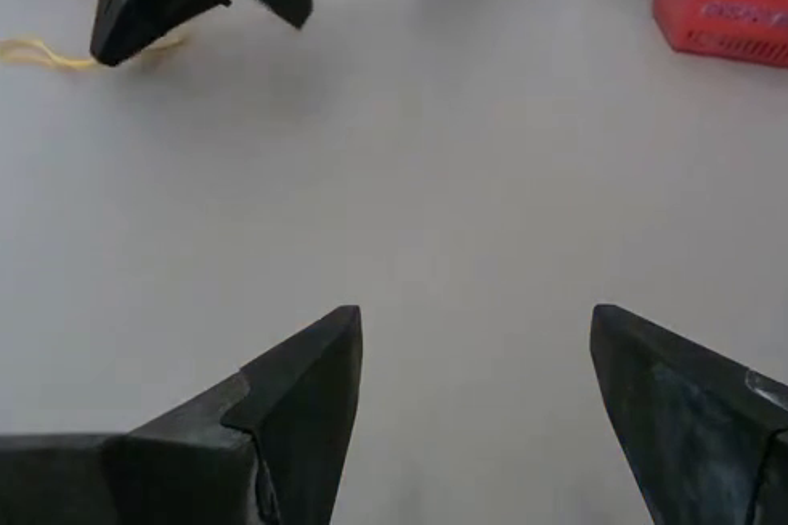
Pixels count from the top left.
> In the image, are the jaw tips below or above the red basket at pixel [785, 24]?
below
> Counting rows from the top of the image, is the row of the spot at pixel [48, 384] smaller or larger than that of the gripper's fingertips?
larger
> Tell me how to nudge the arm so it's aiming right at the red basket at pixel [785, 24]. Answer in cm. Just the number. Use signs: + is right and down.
26.4, -7.7
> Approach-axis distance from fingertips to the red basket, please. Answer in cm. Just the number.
33.5
